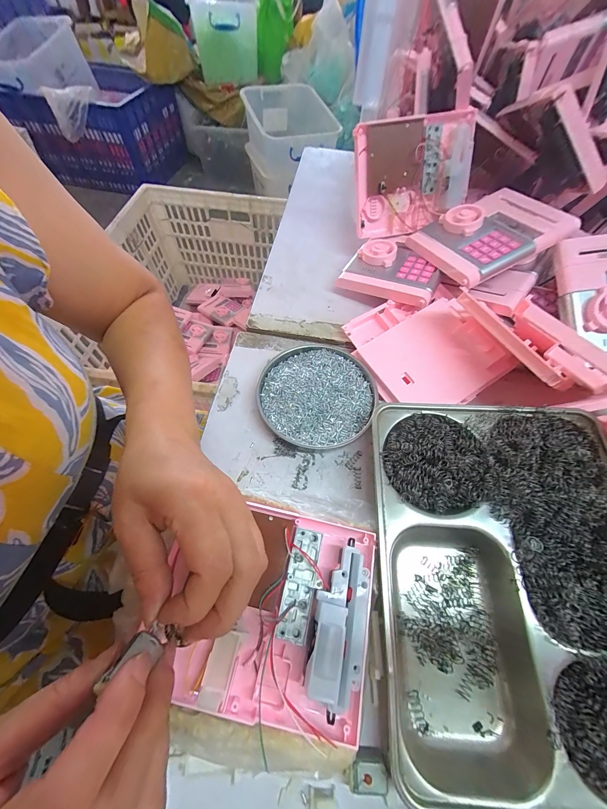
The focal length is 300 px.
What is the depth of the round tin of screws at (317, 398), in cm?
34.8
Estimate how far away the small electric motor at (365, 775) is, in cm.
20.5
